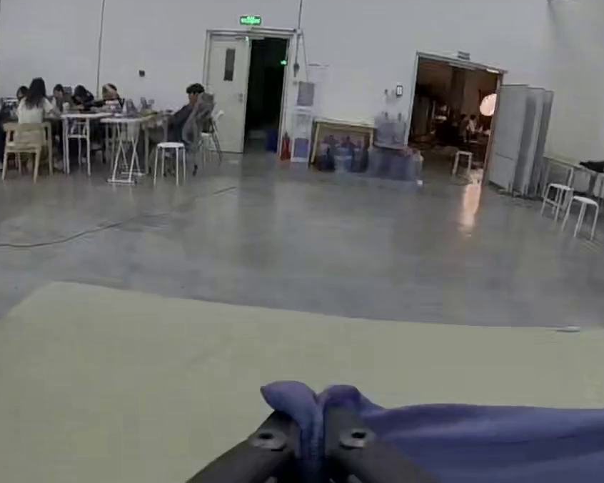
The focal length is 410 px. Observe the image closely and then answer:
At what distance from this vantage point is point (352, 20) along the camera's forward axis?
6.041m

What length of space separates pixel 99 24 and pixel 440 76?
6.237 metres

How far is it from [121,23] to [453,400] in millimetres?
7419

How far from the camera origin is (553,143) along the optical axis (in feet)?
21.862

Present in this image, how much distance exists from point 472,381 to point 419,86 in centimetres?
701.4

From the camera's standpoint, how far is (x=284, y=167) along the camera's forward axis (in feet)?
20.218

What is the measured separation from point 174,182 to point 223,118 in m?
2.354

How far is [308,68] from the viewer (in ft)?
20.722

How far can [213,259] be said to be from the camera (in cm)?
280.1

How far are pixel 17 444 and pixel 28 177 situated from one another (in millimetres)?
4880

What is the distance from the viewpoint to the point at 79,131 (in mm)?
4465

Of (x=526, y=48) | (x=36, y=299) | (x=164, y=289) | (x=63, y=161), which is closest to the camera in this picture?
(x=36, y=299)

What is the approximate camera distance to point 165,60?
6217mm

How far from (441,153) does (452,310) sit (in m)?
5.883

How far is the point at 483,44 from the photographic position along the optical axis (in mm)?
6127

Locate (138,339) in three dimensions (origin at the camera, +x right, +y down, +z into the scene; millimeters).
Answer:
(-416, 250, 969)

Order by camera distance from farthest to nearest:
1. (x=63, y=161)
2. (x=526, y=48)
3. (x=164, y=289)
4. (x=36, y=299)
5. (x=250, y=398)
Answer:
(x=526, y=48) > (x=63, y=161) > (x=164, y=289) > (x=36, y=299) > (x=250, y=398)

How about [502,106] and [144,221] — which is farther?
[502,106]

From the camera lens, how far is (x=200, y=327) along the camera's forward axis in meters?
1.060

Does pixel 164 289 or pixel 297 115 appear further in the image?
pixel 297 115

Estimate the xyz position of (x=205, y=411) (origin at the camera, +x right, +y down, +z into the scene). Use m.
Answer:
(-0.195, 0.347, 0.769)

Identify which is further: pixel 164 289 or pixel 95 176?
pixel 95 176

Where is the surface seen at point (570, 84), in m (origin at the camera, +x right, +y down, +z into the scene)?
(5.126, -2.969, 6.289)
